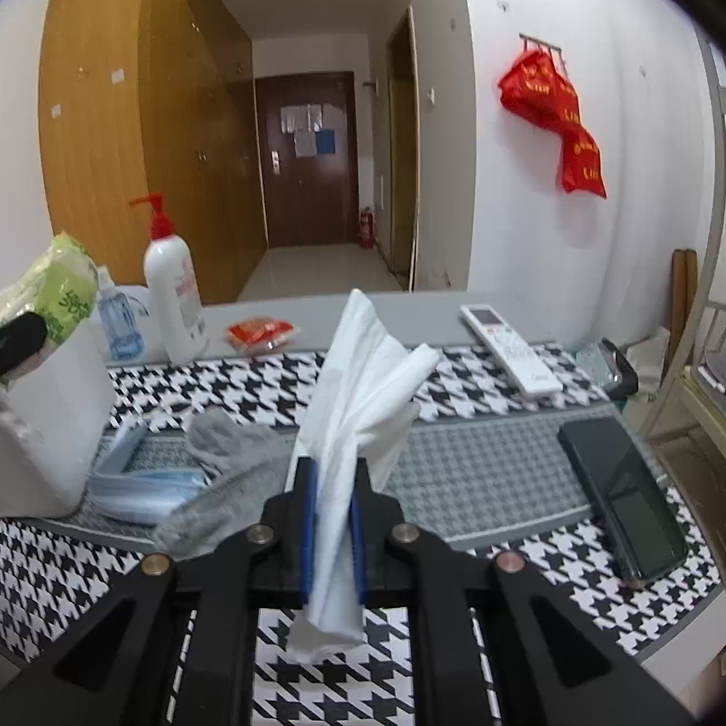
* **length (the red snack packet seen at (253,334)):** 0.084 m
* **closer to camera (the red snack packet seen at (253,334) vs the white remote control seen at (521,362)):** the white remote control
